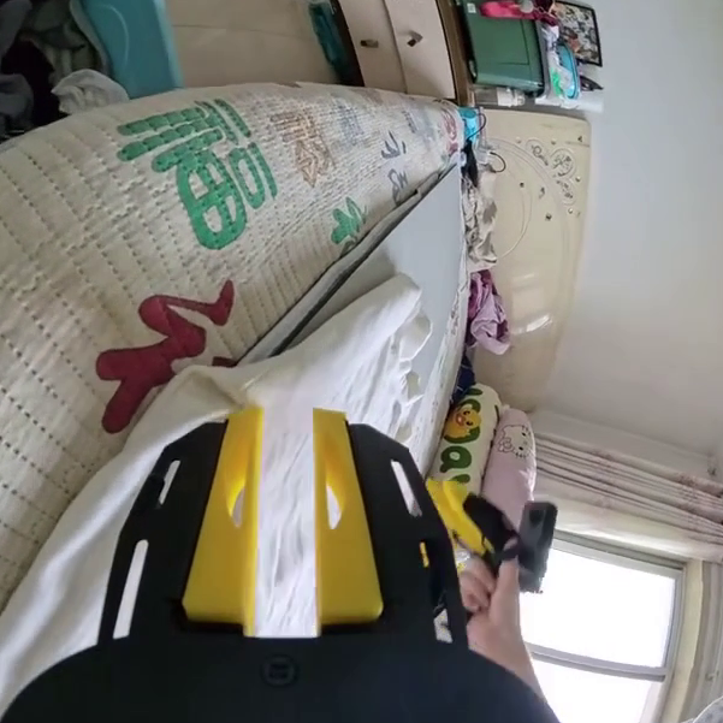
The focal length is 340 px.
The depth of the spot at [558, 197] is 162.1 centimeters.
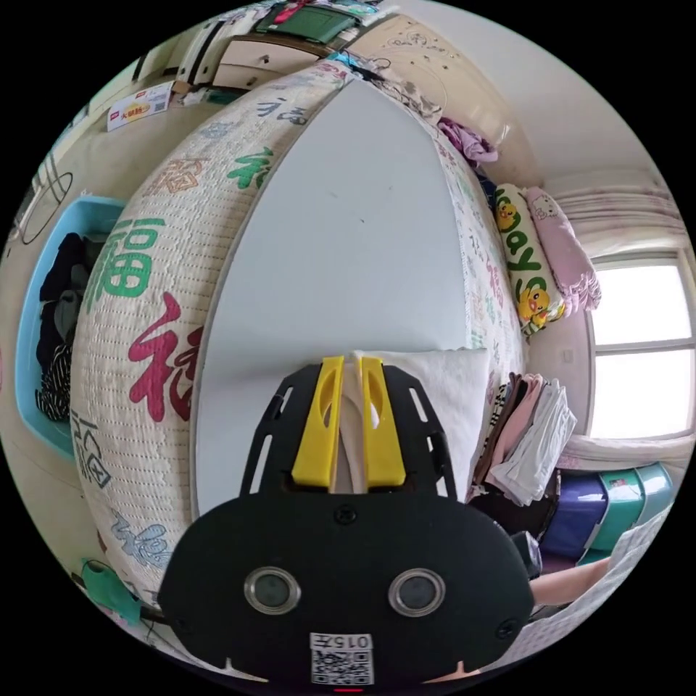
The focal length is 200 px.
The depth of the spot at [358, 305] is 24.9 centimeters.
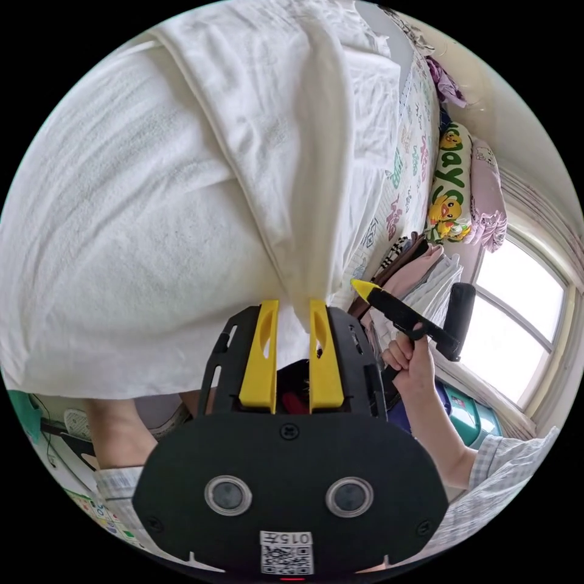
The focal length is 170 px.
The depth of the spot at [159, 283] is 9.7 centimeters.
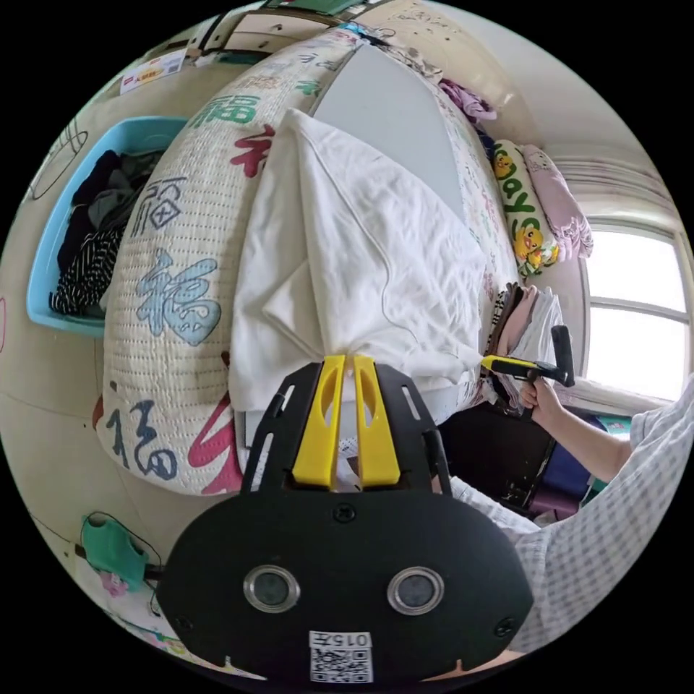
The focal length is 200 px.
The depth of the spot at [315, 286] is 18.7 centimeters.
